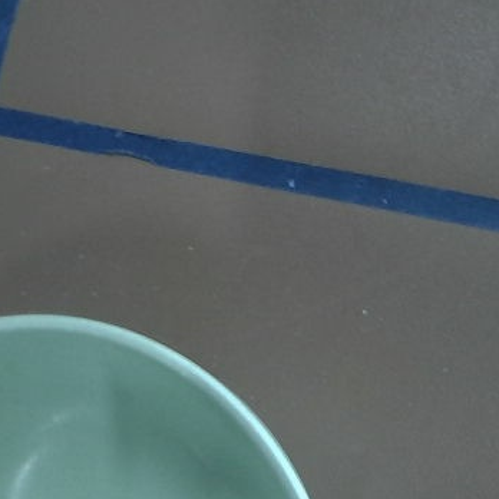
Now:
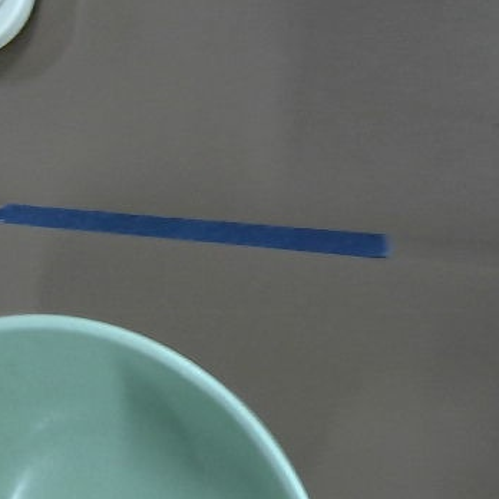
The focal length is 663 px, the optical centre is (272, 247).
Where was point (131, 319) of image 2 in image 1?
out of view
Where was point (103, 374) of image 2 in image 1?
out of view
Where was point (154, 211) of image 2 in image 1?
out of view
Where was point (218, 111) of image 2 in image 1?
out of view
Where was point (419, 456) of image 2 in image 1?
out of view
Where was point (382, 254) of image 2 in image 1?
out of view
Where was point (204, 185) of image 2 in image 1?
out of view
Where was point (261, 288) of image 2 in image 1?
out of view
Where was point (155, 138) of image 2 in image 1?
out of view
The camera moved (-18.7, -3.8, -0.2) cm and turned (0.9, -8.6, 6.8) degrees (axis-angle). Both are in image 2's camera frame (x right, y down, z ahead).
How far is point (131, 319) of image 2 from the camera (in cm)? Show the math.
Match in image 1: out of view, so can't triangulate
Estimated depth ≈ 29.5 cm
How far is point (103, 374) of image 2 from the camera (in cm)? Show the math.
Match in image 1: out of view, so can't triangulate
Estimated depth ≈ 18.1 cm
